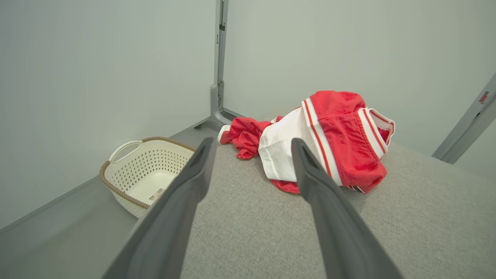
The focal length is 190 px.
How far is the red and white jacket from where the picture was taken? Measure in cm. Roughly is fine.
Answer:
25
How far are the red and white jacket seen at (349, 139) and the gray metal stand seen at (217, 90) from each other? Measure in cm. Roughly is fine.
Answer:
76
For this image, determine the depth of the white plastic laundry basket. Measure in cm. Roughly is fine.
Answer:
66
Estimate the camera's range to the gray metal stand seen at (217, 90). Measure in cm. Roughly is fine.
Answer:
92
